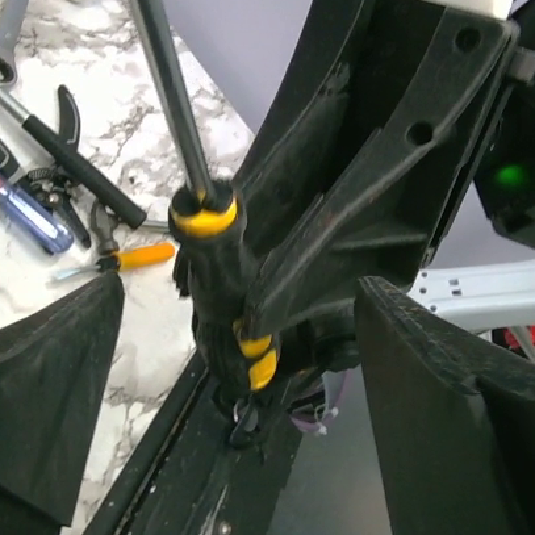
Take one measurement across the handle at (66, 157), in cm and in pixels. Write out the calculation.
Real size ≈ 12.7 cm
Edges: (24, 121), (142, 223)
Size in the image = √((142 - 24)² + (223 - 121)²) = 156 px
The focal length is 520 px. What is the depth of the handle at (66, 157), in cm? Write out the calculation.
Distance from the camera = focal length × real size / size in the image = 520 × 12.7 / 156 = 42.3 cm
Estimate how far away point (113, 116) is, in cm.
53.2
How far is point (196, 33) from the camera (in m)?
0.715
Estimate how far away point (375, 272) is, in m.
0.193
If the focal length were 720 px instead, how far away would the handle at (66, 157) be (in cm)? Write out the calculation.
Distance from the camera = focal length × real size / size in the image = 720 × 12.7 / 156 = 58.6 cm
